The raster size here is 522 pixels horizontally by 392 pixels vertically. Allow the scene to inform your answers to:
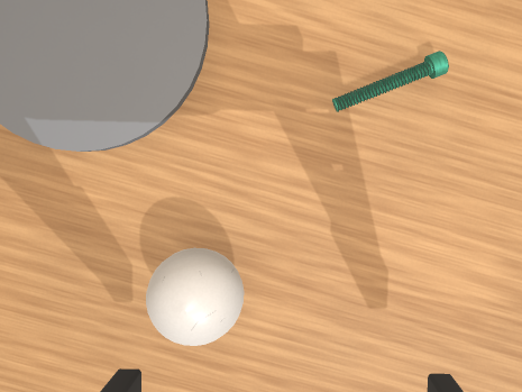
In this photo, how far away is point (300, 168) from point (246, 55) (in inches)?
1.67

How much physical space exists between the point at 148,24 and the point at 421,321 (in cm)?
13.9

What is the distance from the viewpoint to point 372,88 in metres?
0.131

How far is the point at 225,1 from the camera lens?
0.138 meters

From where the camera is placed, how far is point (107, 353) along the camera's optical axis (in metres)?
0.151

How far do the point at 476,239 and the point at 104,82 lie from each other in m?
0.138

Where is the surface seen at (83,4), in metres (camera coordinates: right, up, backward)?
(-0.058, 0.063, -0.138)

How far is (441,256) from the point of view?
0.139 m

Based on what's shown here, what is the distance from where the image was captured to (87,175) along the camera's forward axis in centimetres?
14.7

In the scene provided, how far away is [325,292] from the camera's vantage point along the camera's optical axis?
0.143m

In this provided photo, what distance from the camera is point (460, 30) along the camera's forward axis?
13.3 centimetres

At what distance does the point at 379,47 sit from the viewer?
135 mm

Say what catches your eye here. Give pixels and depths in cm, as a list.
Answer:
- coaster [75, 30]: 13.9 cm
- bolt [394, 81]: 13.0 cm
- ball [194, 297]: 11.7 cm

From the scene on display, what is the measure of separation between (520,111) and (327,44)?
70 mm

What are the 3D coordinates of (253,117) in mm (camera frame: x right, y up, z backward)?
(-2, 27, -141)
